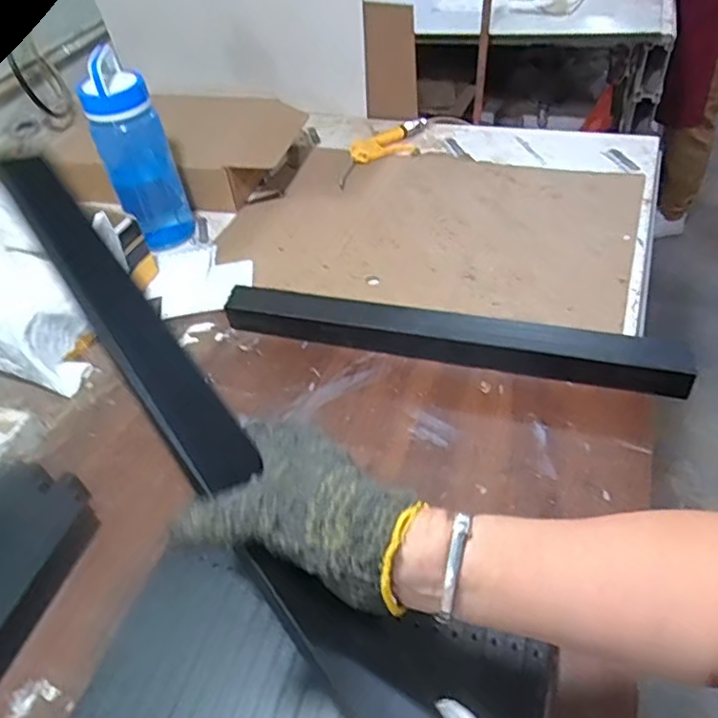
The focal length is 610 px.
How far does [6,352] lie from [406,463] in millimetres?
504

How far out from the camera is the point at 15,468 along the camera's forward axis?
643 millimetres

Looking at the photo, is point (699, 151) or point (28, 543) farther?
point (699, 151)

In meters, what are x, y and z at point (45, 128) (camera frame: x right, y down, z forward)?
(-0.698, -0.513, 1.362)

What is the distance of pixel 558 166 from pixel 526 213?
20.2cm

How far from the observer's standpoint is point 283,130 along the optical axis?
3.964 ft

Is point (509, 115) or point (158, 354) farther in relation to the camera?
point (509, 115)

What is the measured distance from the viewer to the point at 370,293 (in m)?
0.870

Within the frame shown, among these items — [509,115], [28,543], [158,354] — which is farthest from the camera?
[509,115]

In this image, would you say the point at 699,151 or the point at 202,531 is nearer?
the point at 202,531

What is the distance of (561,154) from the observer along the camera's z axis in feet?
3.689

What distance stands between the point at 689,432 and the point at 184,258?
55.34 inches

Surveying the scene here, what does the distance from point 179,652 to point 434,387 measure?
388 mm

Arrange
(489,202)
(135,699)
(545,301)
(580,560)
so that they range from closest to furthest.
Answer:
1. (580,560)
2. (135,699)
3. (545,301)
4. (489,202)

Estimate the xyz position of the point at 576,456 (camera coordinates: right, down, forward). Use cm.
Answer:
(22.3, 10.0, 62.7)

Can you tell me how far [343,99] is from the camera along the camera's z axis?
4.346ft

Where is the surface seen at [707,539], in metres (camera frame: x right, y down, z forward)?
(0.171, 0.089, 0.301)

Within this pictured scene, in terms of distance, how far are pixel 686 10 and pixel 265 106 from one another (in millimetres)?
1438

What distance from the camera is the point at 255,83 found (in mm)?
1402

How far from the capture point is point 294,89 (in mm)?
1374

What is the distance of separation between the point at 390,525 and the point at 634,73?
184.8cm

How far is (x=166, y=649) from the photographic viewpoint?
48.1 centimetres

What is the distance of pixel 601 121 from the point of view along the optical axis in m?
2.080
